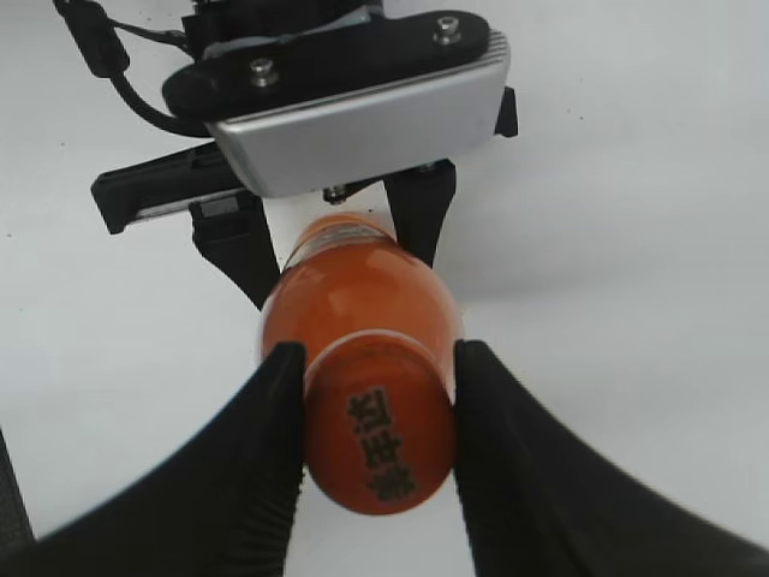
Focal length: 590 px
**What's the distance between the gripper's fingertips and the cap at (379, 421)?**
1.4 cm

